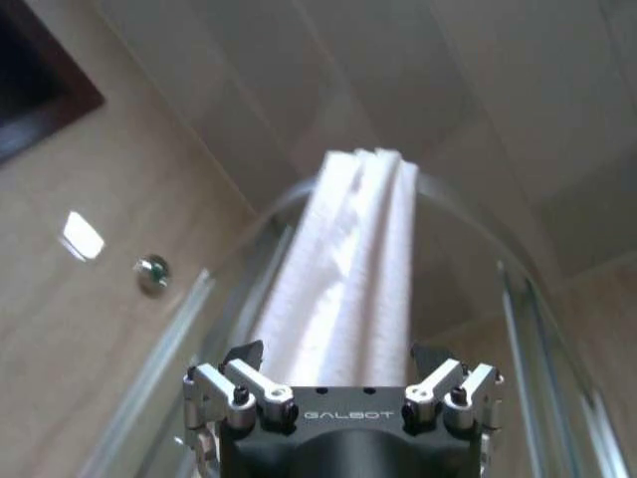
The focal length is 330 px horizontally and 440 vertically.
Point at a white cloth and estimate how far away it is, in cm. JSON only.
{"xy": [332, 326], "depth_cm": 39.3}
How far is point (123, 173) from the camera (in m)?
1.040
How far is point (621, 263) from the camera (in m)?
1.051
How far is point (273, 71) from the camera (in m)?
1.089
